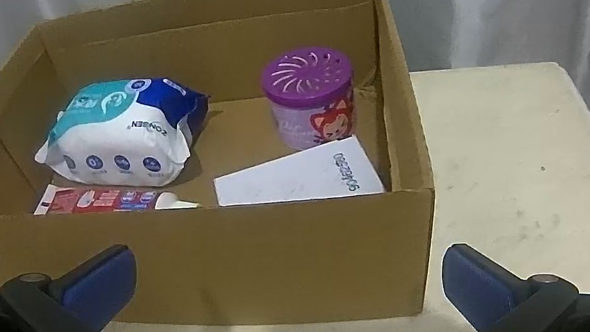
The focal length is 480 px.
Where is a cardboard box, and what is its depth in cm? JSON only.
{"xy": [353, 256], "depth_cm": 23.9}
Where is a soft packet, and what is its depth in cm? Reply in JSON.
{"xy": [131, 131], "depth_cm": 34.5}
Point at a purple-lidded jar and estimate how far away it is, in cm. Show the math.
Pixel: (306, 85)
Edges: (272, 106), (352, 84)
Apparent size = sqrt((352 - 272)**2 + (106 - 84)**2) = 83 px
Real size ~ 6.4 cm
Depth = focal length * real size / apparent size = 480 * 6.4 / 83 = 37.0 cm
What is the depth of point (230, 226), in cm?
22.6
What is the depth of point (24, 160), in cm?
37.6
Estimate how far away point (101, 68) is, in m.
0.435
